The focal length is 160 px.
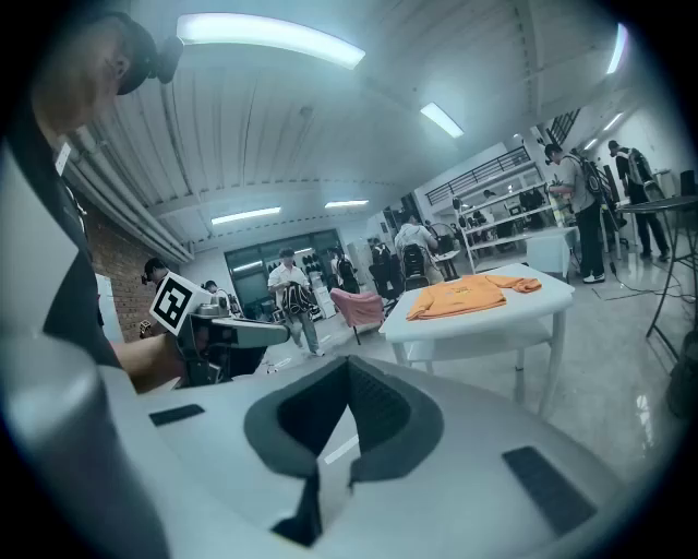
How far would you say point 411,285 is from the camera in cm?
194.3

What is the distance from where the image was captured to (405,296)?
3.534ft

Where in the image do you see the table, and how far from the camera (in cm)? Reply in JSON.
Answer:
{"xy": [496, 322], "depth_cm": 43.0}

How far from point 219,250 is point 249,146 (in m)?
3.036

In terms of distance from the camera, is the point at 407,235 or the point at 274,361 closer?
the point at 407,235

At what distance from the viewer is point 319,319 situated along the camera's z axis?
4.470m

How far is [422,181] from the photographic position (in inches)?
167.57

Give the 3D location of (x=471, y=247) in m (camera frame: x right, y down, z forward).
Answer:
(2.663, -0.641, 3.021)

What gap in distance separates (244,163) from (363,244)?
12.998ft

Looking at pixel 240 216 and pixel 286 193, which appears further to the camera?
pixel 286 193

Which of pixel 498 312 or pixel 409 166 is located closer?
pixel 498 312

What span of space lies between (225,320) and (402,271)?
2.004m

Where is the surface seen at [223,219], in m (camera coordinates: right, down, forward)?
(-1.967, -0.903, 2.162)

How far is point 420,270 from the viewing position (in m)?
1.892

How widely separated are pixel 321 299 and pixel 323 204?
2489 mm

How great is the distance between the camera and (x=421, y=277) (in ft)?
6.030

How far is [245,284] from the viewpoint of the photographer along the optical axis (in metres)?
3.913

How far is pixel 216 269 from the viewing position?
3.442 meters
